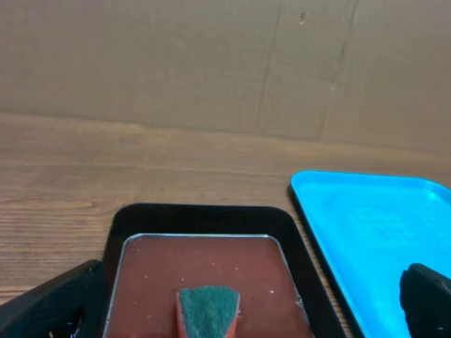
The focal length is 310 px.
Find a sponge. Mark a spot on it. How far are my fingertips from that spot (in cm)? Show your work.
Where the fingertips would meet: at (252, 277), depth ≈ 9.5 cm
Sponge: at (207, 303), depth ≈ 24.5 cm
Ahead = object depth − fingertip depth = 24.5 − 9.5 = 15.0 cm
Right of the fingertips ≈ -3.8 cm
Down from the fingertips ≈ 7.4 cm
Distance = √(ahead² + right² + down²) = √(15.0² + (-3.8)² + 7.4²) = 17.2 cm
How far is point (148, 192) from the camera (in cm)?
40.5
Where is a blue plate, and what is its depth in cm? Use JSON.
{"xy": [390, 222], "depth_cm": 44.3}
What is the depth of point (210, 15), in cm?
51.3
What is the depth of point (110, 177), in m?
0.416
